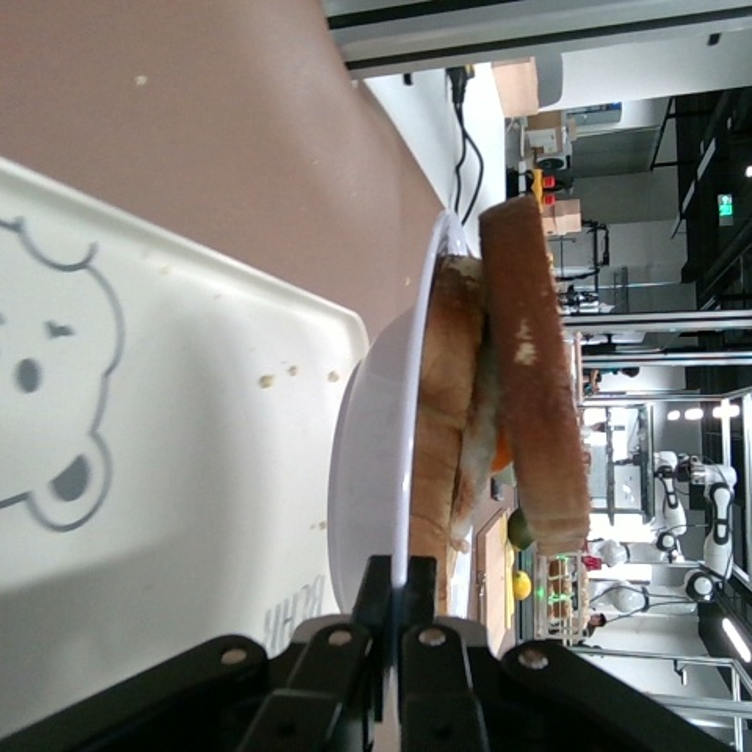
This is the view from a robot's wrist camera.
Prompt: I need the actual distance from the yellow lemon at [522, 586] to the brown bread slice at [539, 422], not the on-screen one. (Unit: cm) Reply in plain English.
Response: roughly 125.6cm

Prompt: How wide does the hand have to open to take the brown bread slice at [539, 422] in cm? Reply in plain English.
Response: My estimate is 1.8cm.

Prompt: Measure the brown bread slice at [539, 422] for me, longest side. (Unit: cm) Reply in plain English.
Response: I make the brown bread slice at [539, 422] about 10.2cm.

